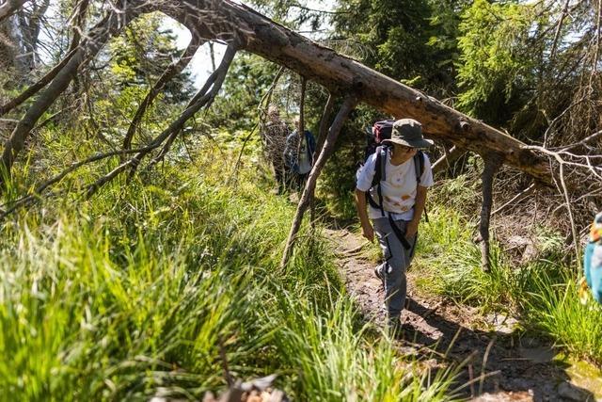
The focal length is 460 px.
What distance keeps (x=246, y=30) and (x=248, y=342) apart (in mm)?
2642

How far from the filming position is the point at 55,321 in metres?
1.87

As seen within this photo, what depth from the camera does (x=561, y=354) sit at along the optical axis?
12.9ft

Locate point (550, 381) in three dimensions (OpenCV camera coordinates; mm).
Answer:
(1993, 1441, 3707)

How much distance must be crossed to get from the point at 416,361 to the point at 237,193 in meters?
4.04

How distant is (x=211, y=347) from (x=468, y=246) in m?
3.93

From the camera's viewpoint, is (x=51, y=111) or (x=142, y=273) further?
(x=51, y=111)

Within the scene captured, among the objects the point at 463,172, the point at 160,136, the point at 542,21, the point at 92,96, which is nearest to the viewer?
the point at 160,136

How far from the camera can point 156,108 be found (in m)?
5.05

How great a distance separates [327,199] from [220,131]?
2.71 meters

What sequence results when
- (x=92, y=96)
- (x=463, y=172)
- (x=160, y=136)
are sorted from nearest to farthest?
(x=160, y=136), (x=92, y=96), (x=463, y=172)

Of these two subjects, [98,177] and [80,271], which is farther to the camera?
[98,177]

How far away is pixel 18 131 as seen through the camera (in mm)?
3559

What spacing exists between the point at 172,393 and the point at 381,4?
27.0ft

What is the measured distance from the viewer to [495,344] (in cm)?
432

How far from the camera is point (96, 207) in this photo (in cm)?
398

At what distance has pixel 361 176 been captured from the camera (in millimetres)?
4324

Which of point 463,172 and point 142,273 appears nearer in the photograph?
point 142,273

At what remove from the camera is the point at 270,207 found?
6.54m

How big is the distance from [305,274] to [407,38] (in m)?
5.66

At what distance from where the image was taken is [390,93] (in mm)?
4695

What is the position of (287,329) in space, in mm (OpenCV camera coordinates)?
(-88, 832, 3000)

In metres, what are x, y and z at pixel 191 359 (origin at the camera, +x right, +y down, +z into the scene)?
(-0.54, 0.78, 2.29)
